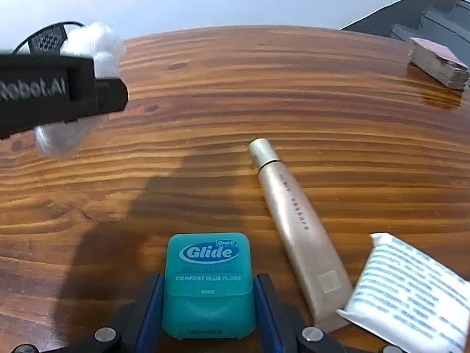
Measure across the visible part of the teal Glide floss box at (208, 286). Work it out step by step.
Real size ≈ 4.5 cm
Edge pixels: (207, 233), (209, 339)
Apparent size = √((209 − 207)² + (339 − 233)²) = 106 px
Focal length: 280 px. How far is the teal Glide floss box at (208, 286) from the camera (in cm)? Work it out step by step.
Distance from the camera = focal length × real size / apparent size = 280 × 4.5 / 106 = 11.9 cm
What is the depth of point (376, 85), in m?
0.265
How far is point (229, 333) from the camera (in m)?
0.104
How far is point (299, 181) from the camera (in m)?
0.179
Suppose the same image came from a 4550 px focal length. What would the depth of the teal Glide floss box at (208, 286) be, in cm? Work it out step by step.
Distance from the camera = focal length × real size / apparent size = 4550 × 4.5 / 106 = 193.2 cm
